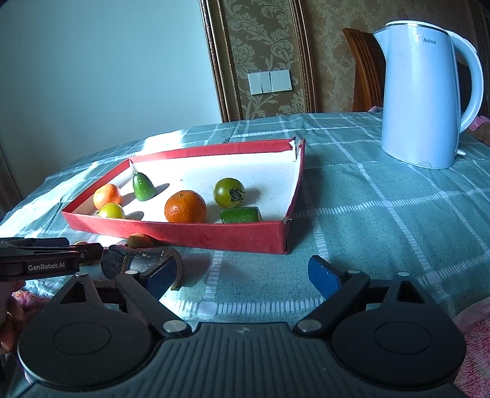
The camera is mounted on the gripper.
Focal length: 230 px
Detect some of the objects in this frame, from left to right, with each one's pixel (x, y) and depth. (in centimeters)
1. green tomato: [110, 210], 24.1 cm
2. dark cylindrical object: [116, 259], 14.6 cm
3. small brown fruit: [136, 241], 19.8 cm
4. small green avocado: [144, 189], 29.8 cm
5. green tomato: [228, 193], 23.7 cm
6. cut green cucumber: [246, 214], 18.7 cm
7. white wall switch: [254, 78], 80.0 cm
8. white wall switch: [265, 76], 80.3 cm
9. red shallow box: [270, 171], 31.2 cm
10. white wall switch: [276, 85], 82.7 cm
11. white wall switch: [285, 79], 82.1 cm
12. wooden chair: [368, 56], 76.9 cm

